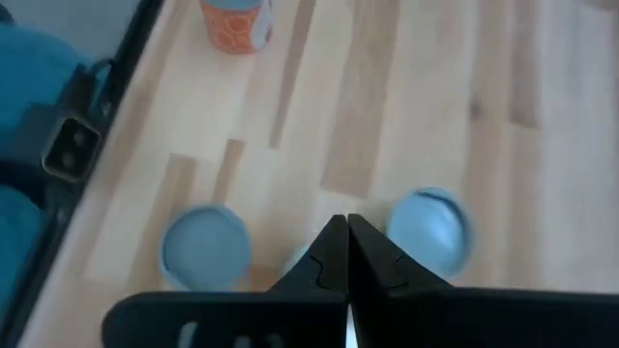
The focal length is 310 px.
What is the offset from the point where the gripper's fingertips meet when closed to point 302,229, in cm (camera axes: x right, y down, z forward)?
(-2.0, 2.6, 16.0)

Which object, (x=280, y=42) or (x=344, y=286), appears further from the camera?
(x=280, y=42)

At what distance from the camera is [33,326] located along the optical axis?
0.740 feet

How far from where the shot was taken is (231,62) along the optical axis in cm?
29.7

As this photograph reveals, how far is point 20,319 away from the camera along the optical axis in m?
0.23

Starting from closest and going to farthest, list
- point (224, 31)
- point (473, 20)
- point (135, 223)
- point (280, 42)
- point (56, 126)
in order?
point (56, 126)
point (135, 223)
point (224, 31)
point (280, 42)
point (473, 20)

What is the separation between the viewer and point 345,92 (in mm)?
306

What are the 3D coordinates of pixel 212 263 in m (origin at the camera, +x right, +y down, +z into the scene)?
(-0.072, 0.062, 0.225)

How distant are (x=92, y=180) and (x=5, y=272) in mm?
85

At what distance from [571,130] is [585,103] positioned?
1.60 inches

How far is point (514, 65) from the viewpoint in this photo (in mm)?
343

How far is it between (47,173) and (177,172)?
0.09m

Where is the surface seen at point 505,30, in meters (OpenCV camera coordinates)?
(0.215, -0.165, 0.353)

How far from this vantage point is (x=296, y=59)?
1.008 ft

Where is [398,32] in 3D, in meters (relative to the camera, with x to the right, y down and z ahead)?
(0.089, -0.152, 0.331)

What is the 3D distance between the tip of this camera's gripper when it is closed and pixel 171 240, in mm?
162

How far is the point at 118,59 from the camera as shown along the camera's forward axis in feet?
0.92

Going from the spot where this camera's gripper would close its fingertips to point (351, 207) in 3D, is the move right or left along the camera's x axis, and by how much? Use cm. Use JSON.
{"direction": "right", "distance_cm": 2.3}

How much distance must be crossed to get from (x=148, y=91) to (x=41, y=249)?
0.15 meters

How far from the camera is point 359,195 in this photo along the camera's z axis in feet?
0.93

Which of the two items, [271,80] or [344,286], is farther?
[271,80]

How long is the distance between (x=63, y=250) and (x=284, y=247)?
6.65 inches

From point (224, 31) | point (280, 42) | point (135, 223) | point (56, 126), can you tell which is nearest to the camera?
point (56, 126)

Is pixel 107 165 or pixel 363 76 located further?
pixel 363 76

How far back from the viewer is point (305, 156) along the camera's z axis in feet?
0.94

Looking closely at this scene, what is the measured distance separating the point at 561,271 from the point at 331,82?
0.919 feet

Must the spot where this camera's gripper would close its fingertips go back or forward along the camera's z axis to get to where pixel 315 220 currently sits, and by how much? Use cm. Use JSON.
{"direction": "forward", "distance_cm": 16.4}
